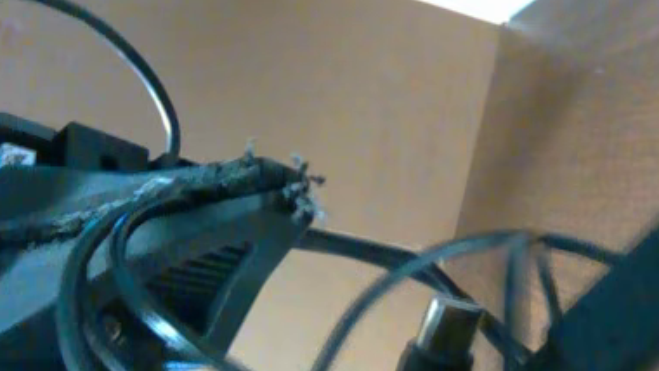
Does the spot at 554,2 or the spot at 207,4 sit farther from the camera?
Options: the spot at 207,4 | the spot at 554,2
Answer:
the spot at 207,4
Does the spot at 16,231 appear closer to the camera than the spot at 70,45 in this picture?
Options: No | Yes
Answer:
Yes
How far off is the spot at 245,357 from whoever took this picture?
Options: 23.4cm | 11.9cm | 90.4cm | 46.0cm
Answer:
90.4cm
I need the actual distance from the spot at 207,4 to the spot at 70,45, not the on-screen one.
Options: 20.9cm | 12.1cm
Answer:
20.9cm
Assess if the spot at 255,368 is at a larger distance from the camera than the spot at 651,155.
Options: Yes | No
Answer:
Yes
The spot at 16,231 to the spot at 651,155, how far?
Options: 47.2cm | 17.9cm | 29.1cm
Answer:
47.2cm
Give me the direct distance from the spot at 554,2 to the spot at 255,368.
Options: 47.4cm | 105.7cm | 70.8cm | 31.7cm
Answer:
70.8cm
